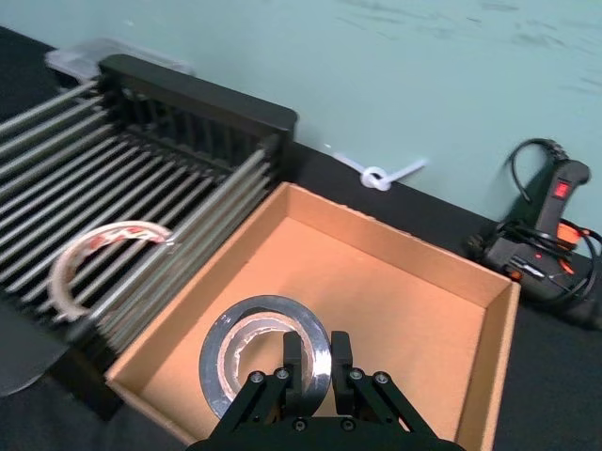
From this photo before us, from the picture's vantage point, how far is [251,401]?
14.4 centimetres

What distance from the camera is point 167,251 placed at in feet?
0.735

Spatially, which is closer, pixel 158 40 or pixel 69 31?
pixel 158 40

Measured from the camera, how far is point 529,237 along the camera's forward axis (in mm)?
284

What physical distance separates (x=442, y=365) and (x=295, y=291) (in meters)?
0.120

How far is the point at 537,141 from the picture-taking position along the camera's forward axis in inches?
11.61

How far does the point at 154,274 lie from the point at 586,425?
0.964 ft

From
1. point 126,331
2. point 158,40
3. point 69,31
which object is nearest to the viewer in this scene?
point 126,331

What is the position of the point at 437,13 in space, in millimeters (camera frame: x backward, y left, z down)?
(-278, -102, -165)

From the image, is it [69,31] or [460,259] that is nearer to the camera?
[460,259]

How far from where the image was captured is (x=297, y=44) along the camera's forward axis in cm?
35.7

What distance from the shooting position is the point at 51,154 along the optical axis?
13.71 inches

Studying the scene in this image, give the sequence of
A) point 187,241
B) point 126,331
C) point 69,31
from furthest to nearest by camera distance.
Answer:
point 69,31 → point 187,241 → point 126,331

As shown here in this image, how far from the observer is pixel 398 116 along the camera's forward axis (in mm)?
347

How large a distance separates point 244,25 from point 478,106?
242 millimetres

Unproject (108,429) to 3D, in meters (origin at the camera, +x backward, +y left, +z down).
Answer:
(-0.223, 0.118, 0.121)

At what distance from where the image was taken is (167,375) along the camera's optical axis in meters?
0.246

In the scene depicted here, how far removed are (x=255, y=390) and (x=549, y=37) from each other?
0.292 metres

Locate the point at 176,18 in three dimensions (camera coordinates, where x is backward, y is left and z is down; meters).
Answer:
(-0.418, 0.145, -0.243)

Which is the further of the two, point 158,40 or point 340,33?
point 158,40

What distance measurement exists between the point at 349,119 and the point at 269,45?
11.1 cm

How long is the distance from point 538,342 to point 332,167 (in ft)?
0.814

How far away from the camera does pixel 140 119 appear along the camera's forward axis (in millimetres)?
390
